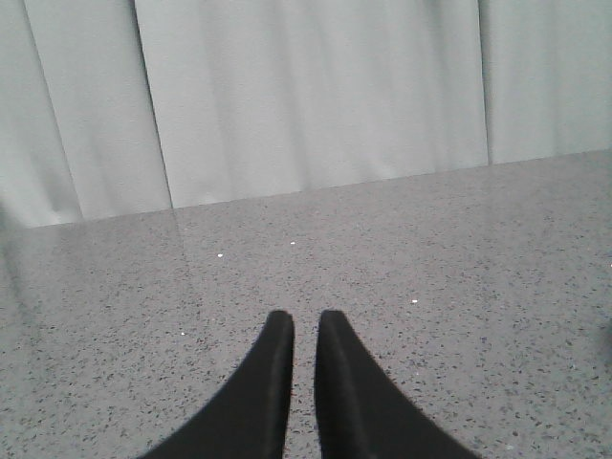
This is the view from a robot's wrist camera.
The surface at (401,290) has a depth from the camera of 35.2 cm.
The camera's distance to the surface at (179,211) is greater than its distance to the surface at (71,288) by 18.5 cm.
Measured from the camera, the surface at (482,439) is 21.4 cm away.
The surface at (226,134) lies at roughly 60.8 cm from the camera.
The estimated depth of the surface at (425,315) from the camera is 31.6 cm.
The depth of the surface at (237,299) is 37.0 cm.
